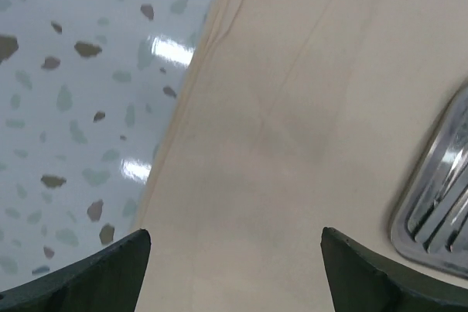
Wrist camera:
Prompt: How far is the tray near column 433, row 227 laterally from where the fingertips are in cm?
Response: 16.8 to the right

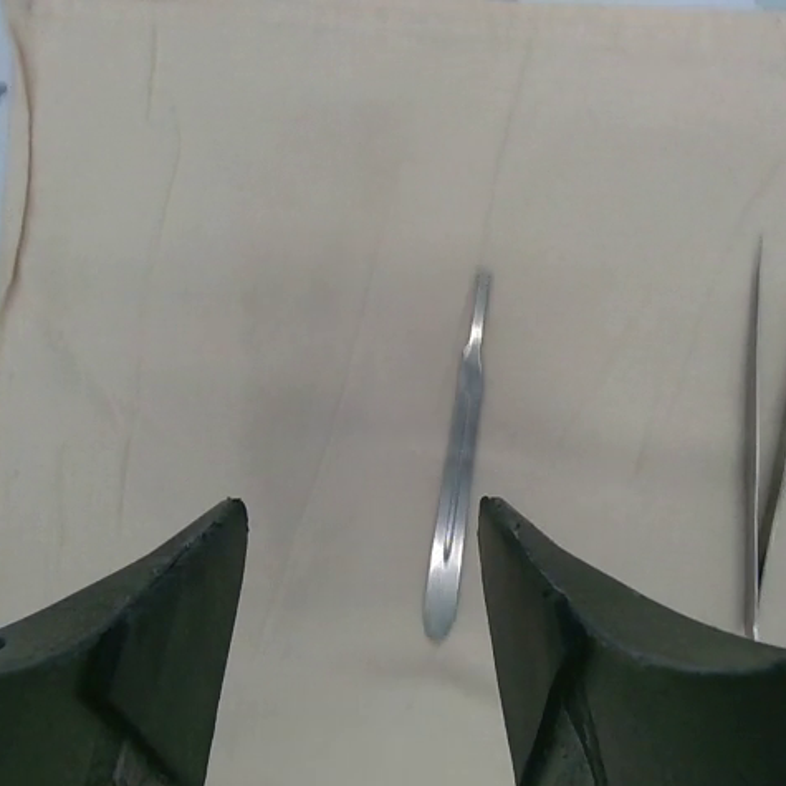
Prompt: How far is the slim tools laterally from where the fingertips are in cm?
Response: 2.9 to the right

